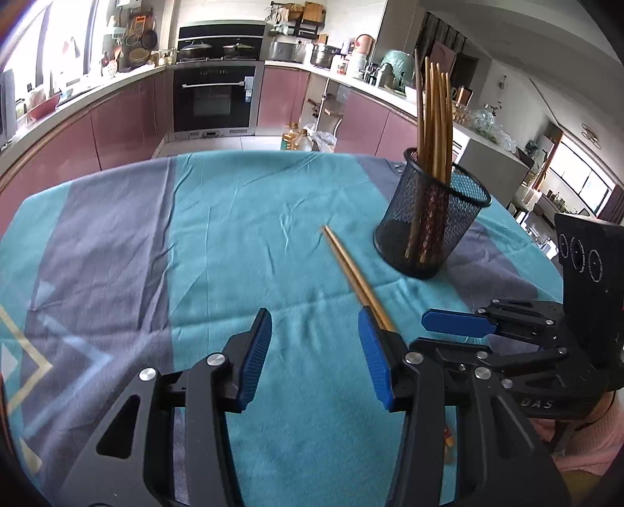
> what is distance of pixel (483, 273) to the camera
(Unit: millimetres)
241 millimetres
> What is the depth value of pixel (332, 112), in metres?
1.442 metres
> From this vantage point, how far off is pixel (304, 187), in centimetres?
28.0 centimetres
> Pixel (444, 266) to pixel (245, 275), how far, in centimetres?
20.3 centimetres
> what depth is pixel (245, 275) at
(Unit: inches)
7.0 inches
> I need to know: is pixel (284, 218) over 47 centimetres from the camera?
no
